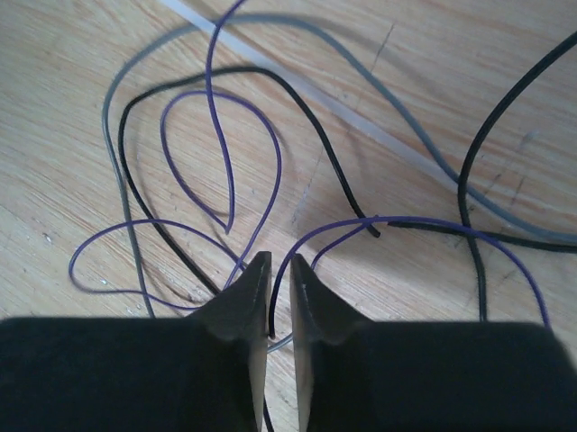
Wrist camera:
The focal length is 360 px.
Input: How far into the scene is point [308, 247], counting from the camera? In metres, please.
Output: About 0.161 metres
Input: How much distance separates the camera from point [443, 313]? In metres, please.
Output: About 0.144 metres
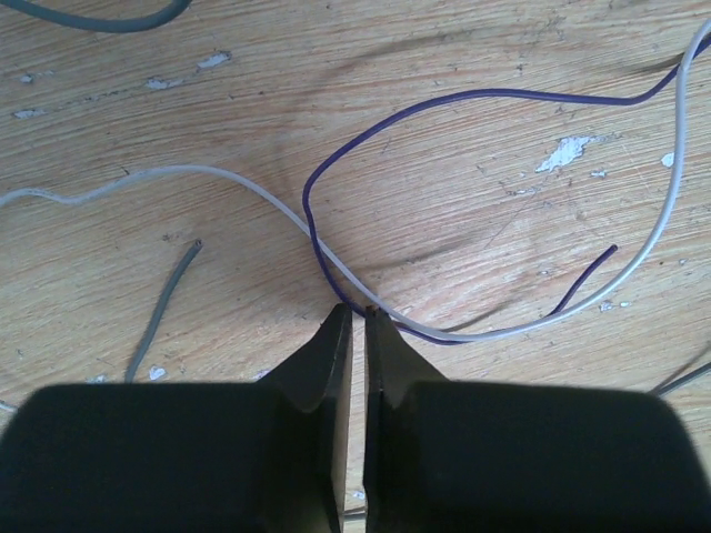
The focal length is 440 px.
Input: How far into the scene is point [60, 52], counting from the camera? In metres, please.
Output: About 0.113 metres
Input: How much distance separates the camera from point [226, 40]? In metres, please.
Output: About 0.114 metres
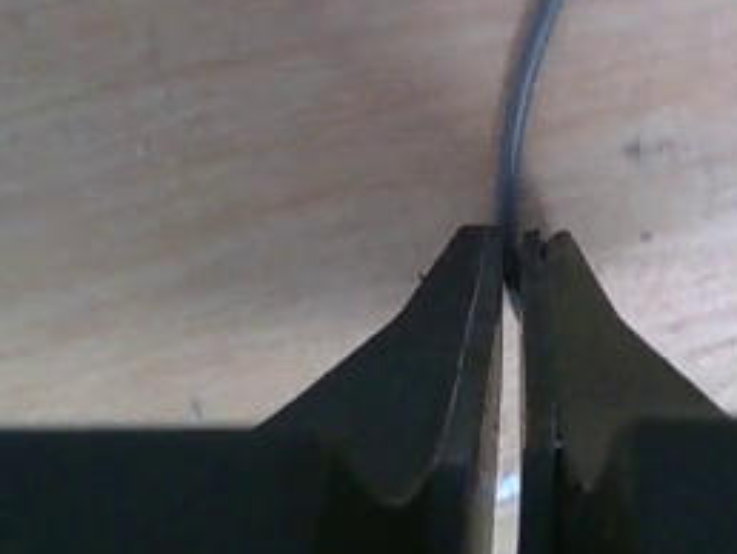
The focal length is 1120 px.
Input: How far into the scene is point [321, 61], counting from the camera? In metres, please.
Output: About 0.144 metres
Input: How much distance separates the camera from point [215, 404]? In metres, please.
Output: About 0.167 metres
